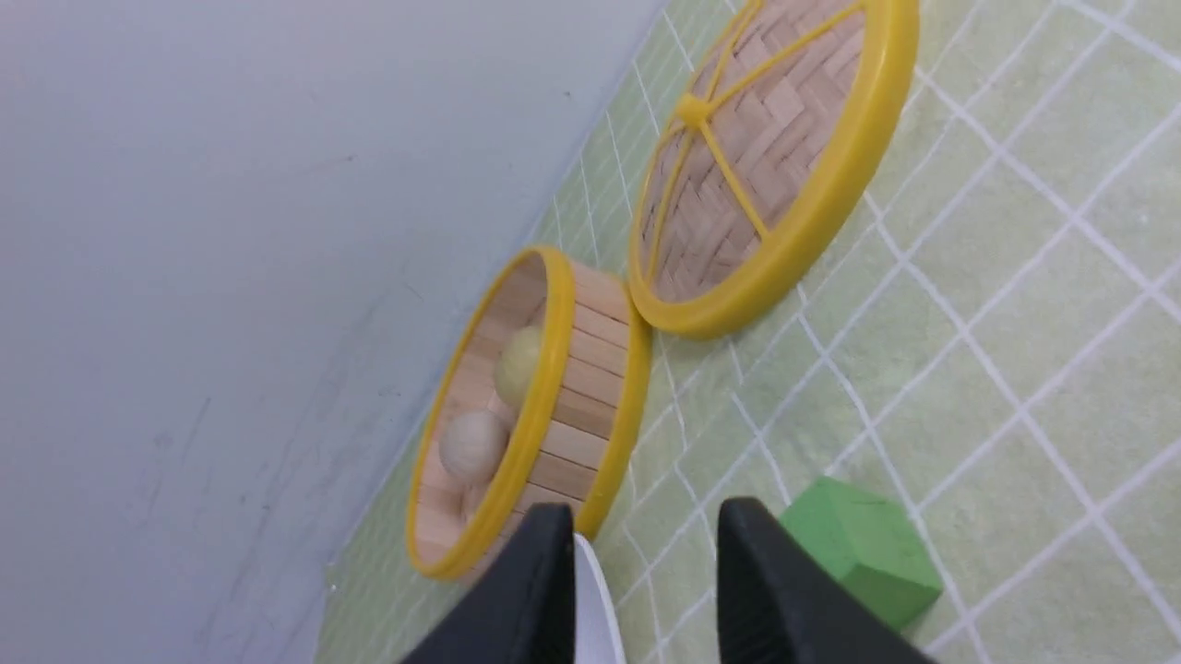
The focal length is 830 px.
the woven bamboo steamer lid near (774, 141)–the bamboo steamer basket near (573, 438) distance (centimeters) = 18.6
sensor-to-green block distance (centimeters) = 25.2
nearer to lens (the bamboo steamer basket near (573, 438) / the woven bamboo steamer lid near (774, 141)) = woven bamboo steamer lid
